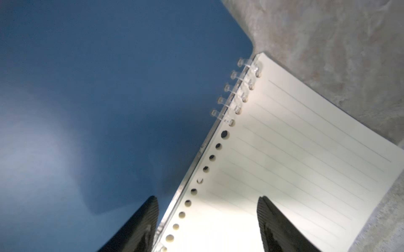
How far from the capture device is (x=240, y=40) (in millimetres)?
102

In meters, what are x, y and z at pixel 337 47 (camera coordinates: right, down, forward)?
(0.105, -0.057, 0.112)

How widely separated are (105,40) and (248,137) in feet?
0.382

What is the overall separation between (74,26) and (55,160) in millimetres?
84

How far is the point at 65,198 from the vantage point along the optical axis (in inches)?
4.16

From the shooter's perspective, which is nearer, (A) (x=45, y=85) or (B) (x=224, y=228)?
(A) (x=45, y=85)

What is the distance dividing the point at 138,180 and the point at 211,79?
0.301 feet

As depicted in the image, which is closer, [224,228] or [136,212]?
[136,212]

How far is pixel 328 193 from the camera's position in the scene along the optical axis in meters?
0.128

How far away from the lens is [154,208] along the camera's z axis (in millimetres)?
89

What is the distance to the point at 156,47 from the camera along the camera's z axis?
91 mm

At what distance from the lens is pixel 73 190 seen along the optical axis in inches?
4.14

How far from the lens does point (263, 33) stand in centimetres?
10.6

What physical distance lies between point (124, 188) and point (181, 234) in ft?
0.197

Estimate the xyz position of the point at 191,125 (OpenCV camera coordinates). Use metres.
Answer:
(-0.010, 0.001, 0.109)

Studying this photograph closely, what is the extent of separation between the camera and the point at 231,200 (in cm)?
12.2
